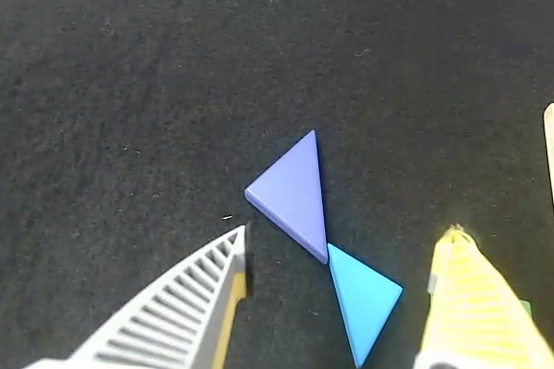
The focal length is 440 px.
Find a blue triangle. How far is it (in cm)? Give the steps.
Pixel: (363, 300)
Edge pixels: (339, 307), (402, 290)
Span in pixels = sqrt((402 - 339)^2 + (307 - 290)^2) = 65 px
Physical span ≈ 2.6 cm
Distance from the camera = focal length * physical span / span in pixels = 440 * 2.6 / 65 = 17.6 cm
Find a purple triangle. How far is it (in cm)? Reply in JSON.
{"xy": [298, 197], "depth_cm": 19.5}
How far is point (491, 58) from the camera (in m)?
0.243
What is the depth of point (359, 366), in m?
0.161
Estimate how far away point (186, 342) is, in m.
0.088
